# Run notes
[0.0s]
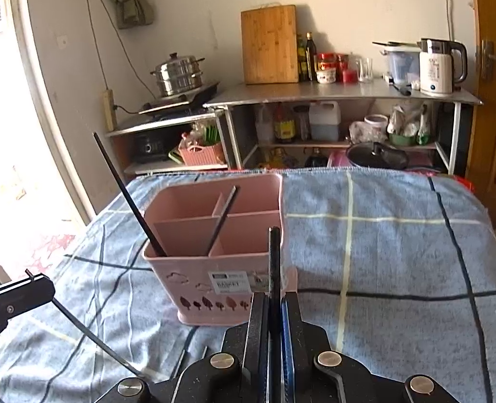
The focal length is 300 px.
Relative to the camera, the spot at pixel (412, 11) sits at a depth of 1.12 meters.
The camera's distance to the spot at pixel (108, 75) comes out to 1.47 meters.
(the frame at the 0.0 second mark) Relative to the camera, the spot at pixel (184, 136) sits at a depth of 1.50 meters.
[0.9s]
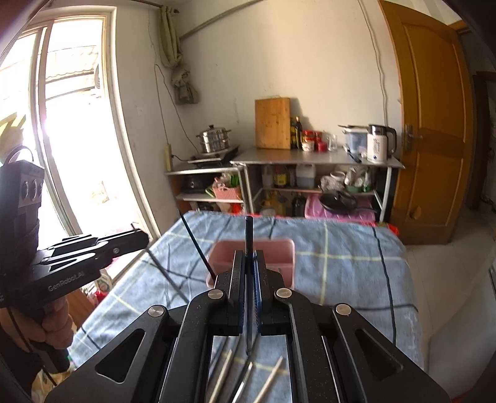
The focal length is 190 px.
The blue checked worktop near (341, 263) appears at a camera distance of 0.42 meters.
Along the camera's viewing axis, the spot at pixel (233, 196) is 1.46 meters out.
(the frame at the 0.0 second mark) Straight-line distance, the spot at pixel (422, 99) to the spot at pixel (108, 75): 1.58 meters.
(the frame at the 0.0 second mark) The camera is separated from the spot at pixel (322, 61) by 1.37 meters.
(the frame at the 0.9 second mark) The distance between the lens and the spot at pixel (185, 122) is 1.69 meters.
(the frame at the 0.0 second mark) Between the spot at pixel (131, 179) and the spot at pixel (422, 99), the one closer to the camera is the spot at pixel (422, 99).
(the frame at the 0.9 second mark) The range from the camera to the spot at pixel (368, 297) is 0.31 meters.
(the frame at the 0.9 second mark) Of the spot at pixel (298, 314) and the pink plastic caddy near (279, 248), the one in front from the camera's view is the spot at pixel (298, 314).
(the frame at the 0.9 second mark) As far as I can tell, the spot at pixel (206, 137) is 1.44 meters from the camera.
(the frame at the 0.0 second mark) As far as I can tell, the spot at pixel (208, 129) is 1.43 meters from the camera.
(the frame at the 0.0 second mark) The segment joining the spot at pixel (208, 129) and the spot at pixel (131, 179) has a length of 0.63 meters.
